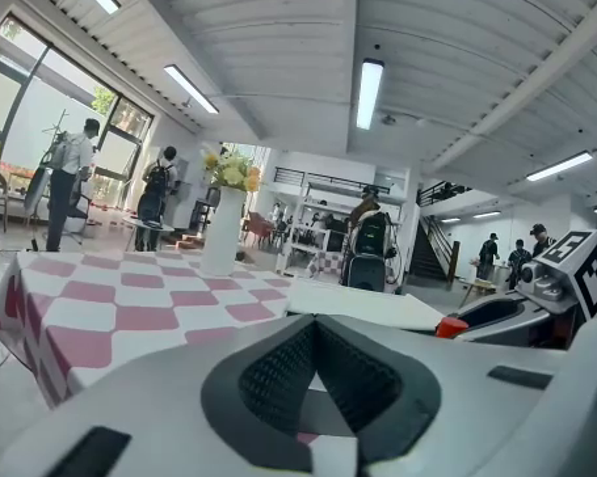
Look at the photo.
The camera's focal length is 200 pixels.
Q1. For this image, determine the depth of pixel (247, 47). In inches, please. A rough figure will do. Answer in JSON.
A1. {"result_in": 70}

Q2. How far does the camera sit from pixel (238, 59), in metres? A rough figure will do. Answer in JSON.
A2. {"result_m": 2.02}

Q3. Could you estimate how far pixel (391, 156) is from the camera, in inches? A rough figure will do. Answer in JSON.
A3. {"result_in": 146}

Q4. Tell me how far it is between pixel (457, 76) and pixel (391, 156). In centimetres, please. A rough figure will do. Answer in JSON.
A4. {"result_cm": 240}

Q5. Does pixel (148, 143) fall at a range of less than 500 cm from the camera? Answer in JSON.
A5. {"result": true}

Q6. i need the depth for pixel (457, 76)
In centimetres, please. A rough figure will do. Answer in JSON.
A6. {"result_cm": 134}

